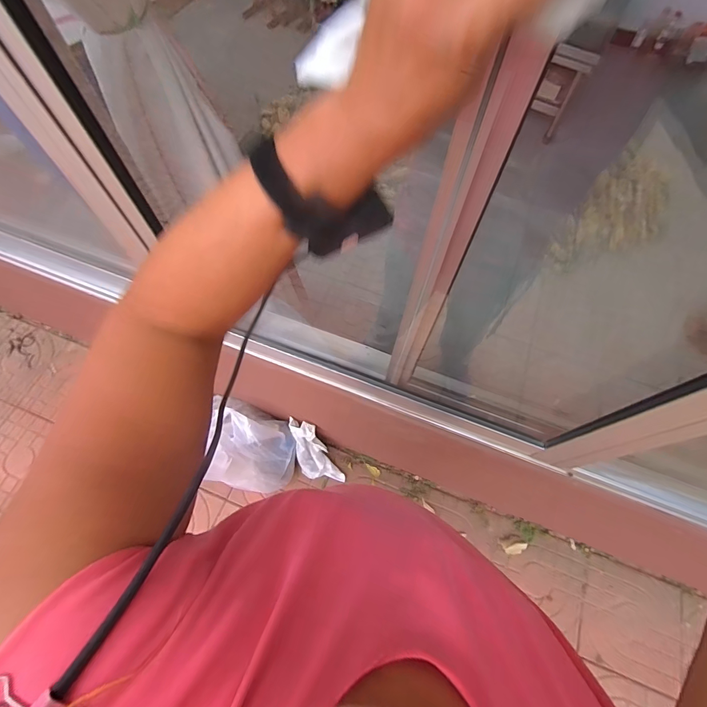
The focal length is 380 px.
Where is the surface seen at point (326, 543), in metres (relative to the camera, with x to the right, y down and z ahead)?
(-0.018, 0.126, 0.259)

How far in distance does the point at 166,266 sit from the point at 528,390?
1485 mm

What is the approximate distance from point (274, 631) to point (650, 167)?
8.301ft

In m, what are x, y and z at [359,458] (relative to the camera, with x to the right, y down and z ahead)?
(0.024, 0.365, 1.350)

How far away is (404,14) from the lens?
166mm

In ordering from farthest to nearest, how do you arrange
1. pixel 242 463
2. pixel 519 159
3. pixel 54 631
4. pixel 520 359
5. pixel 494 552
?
pixel 519 159
pixel 520 359
pixel 494 552
pixel 242 463
pixel 54 631

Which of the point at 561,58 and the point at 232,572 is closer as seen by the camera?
the point at 232,572

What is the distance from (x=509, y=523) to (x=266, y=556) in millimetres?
1265

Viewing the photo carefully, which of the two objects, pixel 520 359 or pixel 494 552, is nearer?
pixel 494 552

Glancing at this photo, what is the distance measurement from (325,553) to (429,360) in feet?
3.833

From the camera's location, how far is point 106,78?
0.488 metres

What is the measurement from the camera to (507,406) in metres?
1.498

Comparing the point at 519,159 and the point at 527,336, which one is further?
the point at 519,159

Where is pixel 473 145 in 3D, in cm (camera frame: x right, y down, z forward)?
(9.3, -16.1, 28.3)

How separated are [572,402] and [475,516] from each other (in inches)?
22.22

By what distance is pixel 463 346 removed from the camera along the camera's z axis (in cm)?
140.8

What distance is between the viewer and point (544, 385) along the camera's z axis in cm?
147.6

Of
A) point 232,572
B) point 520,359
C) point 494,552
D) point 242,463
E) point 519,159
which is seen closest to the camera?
point 232,572

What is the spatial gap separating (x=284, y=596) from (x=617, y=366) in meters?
1.614

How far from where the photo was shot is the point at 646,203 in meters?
1.696

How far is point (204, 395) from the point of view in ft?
0.931

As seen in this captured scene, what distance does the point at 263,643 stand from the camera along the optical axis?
18.4 cm

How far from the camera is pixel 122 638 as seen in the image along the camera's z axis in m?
0.165
